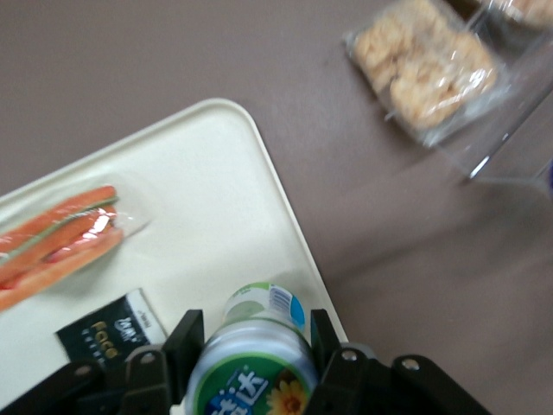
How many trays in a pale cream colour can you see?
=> Just one
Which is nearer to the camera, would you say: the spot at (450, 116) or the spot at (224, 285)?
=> The spot at (450, 116)
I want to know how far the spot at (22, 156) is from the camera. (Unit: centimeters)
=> 29.7 cm
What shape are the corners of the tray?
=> The tray's visible corner is rounded.
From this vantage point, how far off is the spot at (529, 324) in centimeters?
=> 27.3 cm
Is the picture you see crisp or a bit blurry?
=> A bit blurry
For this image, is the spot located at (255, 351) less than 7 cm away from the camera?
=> No
